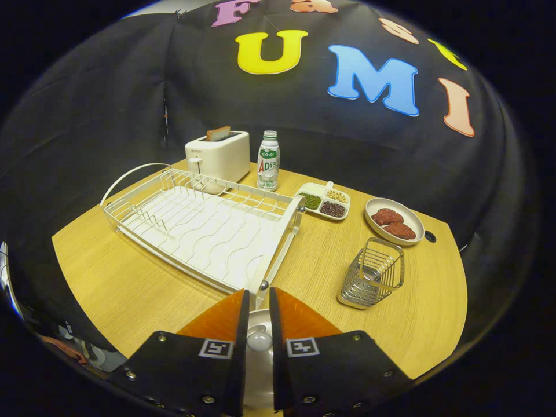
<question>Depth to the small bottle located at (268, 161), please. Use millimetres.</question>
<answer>About 507 mm.</answer>
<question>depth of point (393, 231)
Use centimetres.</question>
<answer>About 43.8 cm.</answer>
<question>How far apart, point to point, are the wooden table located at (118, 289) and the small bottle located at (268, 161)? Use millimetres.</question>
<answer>About 504 mm.</answer>
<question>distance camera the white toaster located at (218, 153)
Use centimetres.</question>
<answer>About 44.7 cm.</answer>
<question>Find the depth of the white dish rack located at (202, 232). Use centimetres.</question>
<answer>About 37.9 cm.</answer>
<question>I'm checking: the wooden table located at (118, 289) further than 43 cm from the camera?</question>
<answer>No.</answer>
